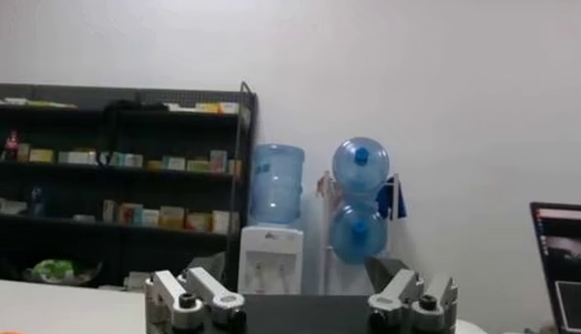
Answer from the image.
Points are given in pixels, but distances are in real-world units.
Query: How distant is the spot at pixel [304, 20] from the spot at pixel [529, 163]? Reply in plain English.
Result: Approximately 1.53 m.
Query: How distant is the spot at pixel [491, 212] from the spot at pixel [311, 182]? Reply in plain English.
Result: Approximately 1.02 m.
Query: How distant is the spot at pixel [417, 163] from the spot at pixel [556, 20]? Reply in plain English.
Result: Approximately 1.12 m.
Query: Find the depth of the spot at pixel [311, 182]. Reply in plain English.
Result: About 2.14 m.
